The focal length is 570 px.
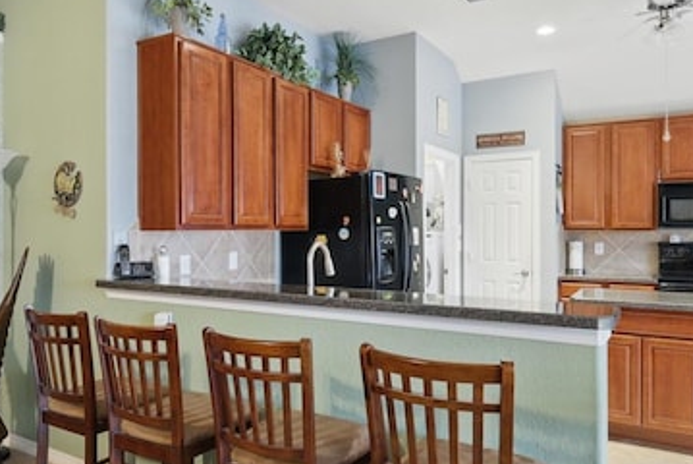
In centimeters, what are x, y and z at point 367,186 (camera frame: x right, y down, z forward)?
(13, -30, 377)

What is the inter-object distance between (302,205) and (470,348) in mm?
2094

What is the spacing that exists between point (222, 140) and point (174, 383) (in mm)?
1646

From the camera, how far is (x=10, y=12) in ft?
11.2

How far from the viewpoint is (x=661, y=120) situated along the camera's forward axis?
5750 millimetres

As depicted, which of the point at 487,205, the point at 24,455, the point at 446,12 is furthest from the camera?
the point at 487,205

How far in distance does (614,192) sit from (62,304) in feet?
17.1

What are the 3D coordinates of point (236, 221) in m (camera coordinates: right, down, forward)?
(-0.65, -0.06, 3.34)

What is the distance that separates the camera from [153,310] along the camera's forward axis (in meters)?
2.88

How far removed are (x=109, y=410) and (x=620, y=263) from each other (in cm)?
560

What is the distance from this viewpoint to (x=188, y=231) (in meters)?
3.25

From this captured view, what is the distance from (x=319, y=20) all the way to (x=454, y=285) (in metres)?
2.70

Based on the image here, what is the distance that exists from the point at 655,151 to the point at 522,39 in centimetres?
219

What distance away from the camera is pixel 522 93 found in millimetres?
5488

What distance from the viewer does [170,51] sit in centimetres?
296

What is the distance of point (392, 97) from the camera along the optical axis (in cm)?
464

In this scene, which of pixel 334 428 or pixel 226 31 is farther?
pixel 226 31

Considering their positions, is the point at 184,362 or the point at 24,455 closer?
the point at 184,362

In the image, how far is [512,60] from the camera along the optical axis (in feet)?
16.8

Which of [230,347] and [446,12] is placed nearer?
[230,347]

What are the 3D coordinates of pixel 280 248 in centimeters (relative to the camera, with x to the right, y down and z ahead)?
(-50, 12, 426)

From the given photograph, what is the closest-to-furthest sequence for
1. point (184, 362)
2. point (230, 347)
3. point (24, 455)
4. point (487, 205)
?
point (230, 347) → point (184, 362) → point (24, 455) → point (487, 205)

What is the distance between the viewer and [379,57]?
4.67 metres
